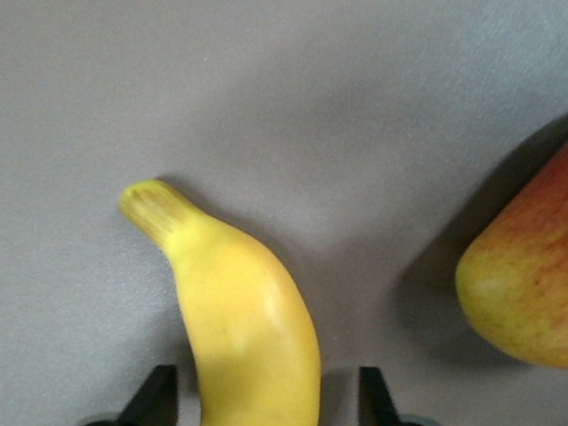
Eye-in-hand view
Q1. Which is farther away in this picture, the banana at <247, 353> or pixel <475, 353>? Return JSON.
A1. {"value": "pixel <475, 353>"}

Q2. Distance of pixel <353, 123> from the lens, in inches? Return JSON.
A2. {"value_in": 6.3}

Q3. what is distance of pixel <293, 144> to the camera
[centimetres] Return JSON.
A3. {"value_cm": 16.0}

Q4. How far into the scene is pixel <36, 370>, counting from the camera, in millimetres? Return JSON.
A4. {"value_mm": 167}

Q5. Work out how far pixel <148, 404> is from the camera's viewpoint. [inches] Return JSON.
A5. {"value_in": 5.1}

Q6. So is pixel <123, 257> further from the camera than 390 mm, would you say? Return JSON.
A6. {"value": false}

